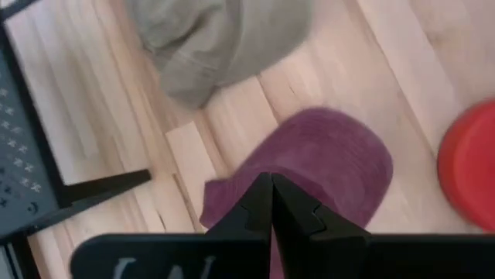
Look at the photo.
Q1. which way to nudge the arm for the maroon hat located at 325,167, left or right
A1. right

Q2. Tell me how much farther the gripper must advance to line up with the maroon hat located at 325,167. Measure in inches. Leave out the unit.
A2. 5

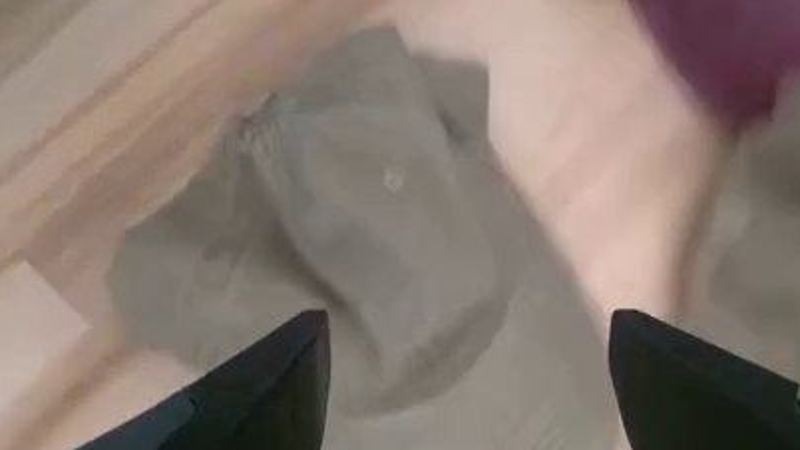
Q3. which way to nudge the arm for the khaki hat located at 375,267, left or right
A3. left

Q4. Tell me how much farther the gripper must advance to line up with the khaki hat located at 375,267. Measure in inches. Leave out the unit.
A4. 5

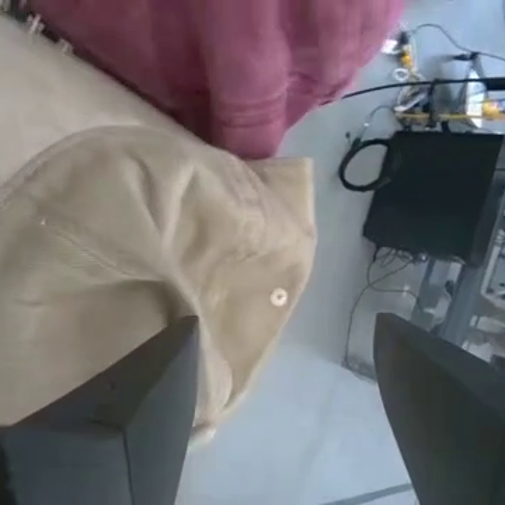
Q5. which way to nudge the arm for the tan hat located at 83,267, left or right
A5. left

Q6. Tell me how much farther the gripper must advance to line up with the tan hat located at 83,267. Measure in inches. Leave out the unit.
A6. 1

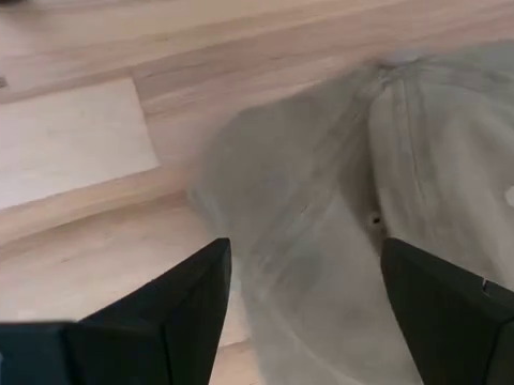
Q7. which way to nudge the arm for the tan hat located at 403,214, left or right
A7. right

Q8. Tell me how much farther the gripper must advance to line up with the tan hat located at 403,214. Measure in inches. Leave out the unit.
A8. 1

